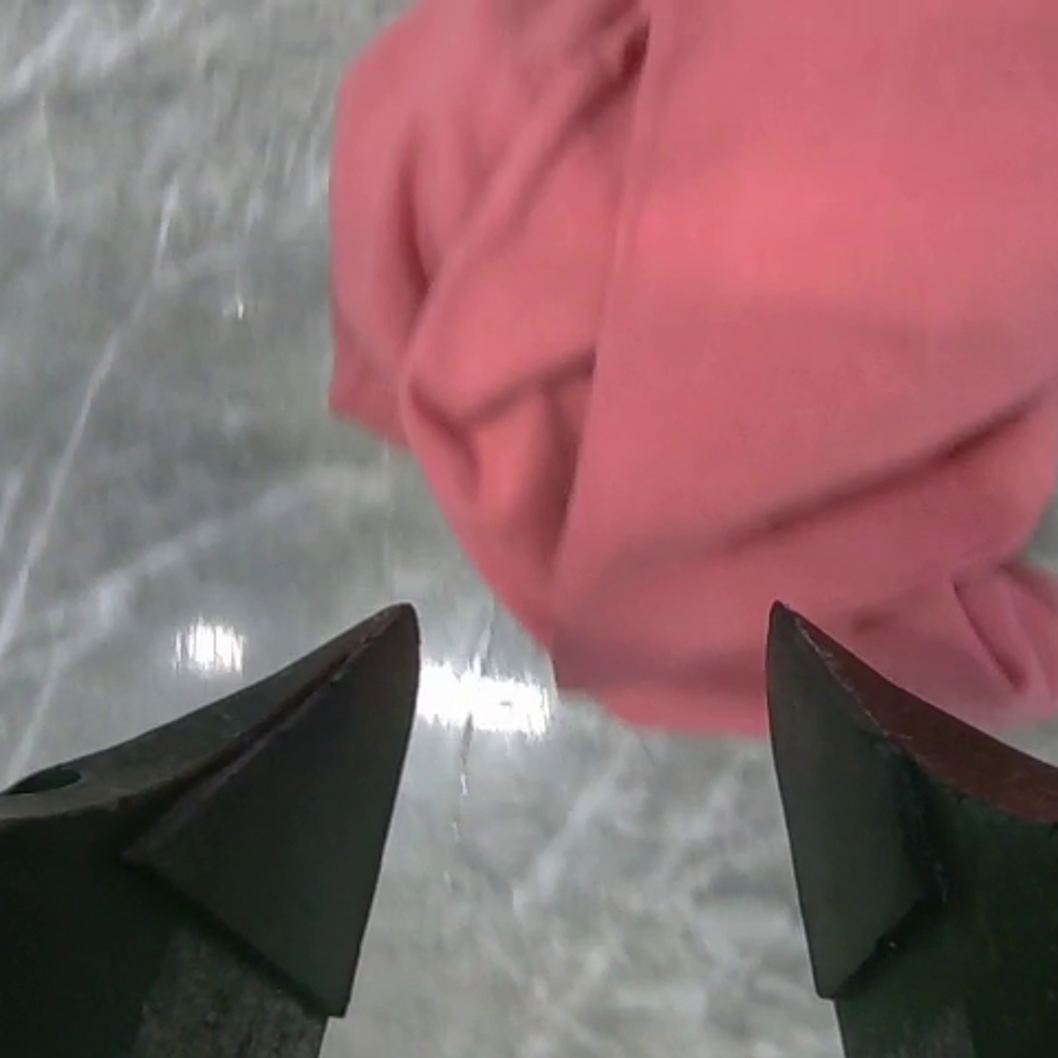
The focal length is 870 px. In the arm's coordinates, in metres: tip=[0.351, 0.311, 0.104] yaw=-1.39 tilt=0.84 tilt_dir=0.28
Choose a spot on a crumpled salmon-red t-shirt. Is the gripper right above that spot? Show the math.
Crumpled salmon-red t-shirt: at (823, 331)
Spot straight below the gripper: (612, 605)
Offset right in the image: about 0.042 m
Offset up in the image: about 0.054 m
Image right, in the arm's axes = (cos(yaw), sin(yaw)) = (cos(-1.39), sin(-1.39)) = (0.180, -0.984)
Image up, in the arm's axes = (-sin(yaw), cos(yaw)) = (0.984, 0.180)
Move = offset right * image right + offset up * image up = 0.042 * (0.180, -0.984) + 0.054 * (0.984, 0.180) = (0.061, -0.032) m
New position = tip + move = (0.351, 0.311) + (0.061, -0.032) = (0.412, 0.279) m
Distance to move = sqrt(0.061^2 + (-0.032)^2) = 0.069 m
Lined up (within 0.02 m)? 0.069 >= 0.02, so no
